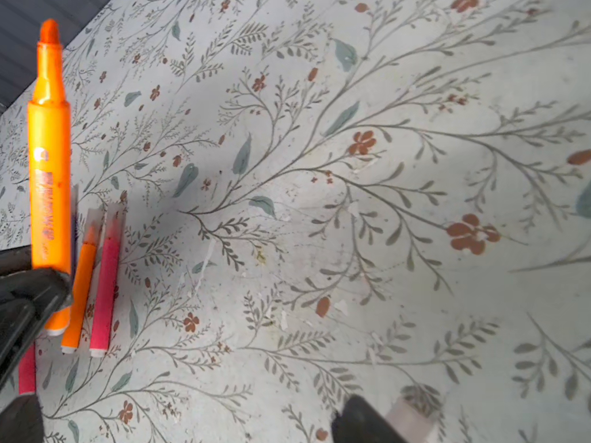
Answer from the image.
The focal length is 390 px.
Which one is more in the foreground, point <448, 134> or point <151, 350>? point <448, 134>
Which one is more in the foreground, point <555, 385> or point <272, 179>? point <555, 385>
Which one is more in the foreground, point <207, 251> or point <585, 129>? point <585, 129>
